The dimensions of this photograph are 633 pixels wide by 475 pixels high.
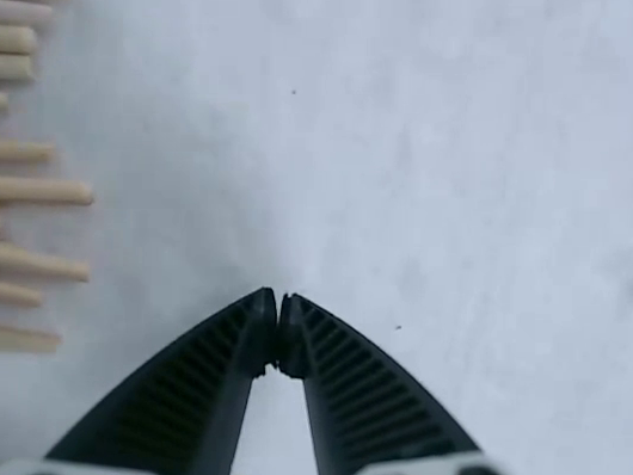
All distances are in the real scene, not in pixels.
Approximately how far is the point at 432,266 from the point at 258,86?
0.215 ft

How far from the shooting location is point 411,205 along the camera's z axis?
0.469 feet

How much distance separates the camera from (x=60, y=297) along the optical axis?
0.132 metres

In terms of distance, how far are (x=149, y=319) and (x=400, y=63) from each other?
0.091 metres

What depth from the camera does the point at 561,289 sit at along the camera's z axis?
0.153 meters

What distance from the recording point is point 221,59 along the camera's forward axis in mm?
131

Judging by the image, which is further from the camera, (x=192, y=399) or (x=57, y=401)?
(x=57, y=401)

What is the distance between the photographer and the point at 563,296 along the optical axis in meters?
0.153

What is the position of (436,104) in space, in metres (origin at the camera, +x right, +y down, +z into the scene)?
(0.031, -0.034, 0.141)

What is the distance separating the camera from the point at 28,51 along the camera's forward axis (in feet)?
0.407

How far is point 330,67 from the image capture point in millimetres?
135

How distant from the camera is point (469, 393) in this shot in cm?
15.2

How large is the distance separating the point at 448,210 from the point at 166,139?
75 mm

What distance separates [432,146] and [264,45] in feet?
0.163

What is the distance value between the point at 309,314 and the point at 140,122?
0.203 ft

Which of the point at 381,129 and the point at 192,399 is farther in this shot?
the point at 381,129

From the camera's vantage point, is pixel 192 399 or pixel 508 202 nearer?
pixel 192 399

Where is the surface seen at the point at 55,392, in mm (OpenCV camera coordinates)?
(-66, 39, 135)

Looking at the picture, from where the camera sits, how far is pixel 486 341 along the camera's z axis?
0.496ft

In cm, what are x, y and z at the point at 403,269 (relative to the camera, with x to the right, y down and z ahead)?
(2.3, 0.9, 14.5)

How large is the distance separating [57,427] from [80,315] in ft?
0.098
